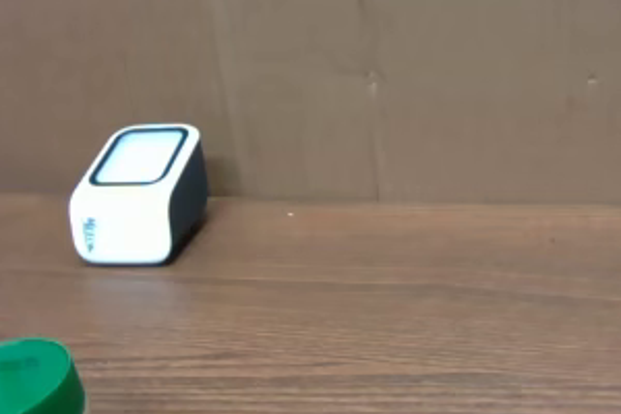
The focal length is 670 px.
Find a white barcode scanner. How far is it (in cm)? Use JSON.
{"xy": [143, 187], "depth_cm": 55.6}
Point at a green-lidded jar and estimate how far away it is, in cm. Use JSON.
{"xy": [9, 390], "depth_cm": 28.7}
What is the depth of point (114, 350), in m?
0.46
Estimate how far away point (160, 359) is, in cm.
44.6
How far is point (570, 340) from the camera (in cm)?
42.8
